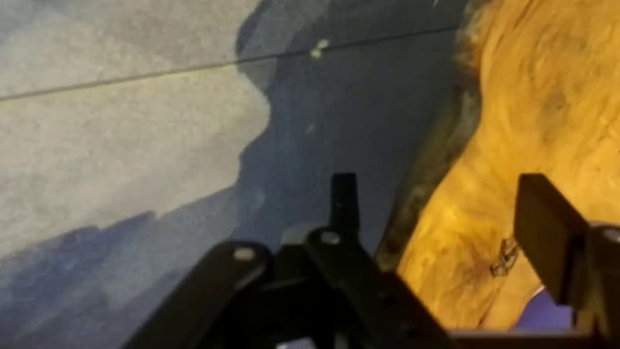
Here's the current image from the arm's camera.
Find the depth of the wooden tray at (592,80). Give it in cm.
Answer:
About 28 centimeters
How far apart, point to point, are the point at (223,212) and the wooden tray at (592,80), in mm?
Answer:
About 208 millimeters
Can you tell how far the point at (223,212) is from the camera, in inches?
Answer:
About 7 inches
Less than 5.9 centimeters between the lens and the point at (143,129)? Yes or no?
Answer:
No
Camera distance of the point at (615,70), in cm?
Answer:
About 29 centimeters
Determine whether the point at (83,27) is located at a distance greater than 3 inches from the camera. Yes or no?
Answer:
Yes
